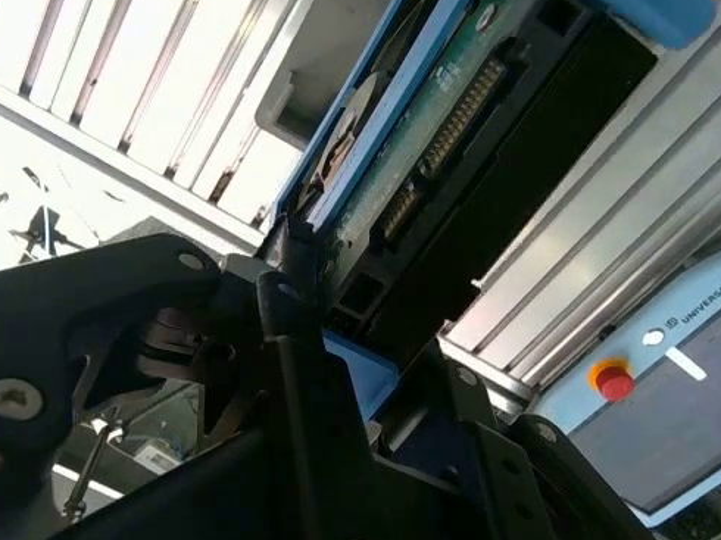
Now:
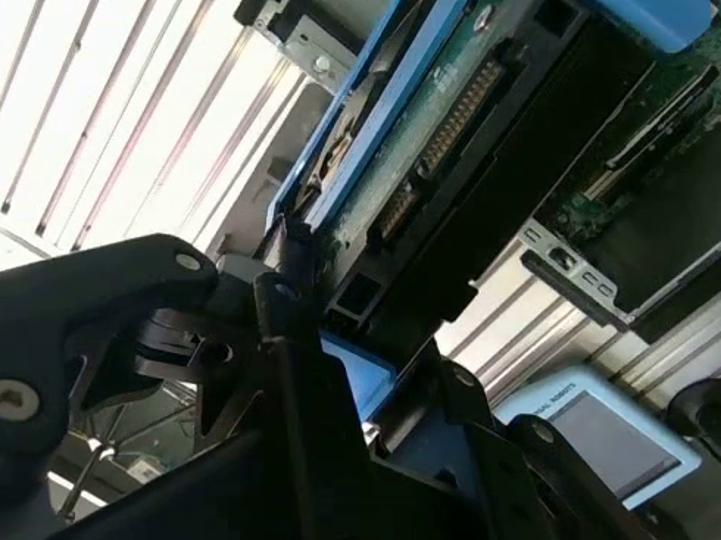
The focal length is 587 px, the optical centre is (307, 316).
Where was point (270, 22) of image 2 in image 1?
out of view
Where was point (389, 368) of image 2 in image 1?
moved
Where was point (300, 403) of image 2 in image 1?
on the gripper
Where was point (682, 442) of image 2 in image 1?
out of view
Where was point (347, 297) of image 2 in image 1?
moved
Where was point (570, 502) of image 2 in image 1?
on the gripper
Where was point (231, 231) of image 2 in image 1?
[301, 64]
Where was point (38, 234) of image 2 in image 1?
[24, 97]
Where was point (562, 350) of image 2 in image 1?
out of view
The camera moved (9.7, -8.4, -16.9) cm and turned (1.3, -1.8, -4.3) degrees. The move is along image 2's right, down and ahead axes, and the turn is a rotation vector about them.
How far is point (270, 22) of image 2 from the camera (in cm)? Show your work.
Same point in image 1: out of view, so can't triangulate
Depth: about 33.7 cm
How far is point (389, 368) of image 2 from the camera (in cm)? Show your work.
Same point in image 1: it moved, so can't triangulate
Depth: about 13.1 cm
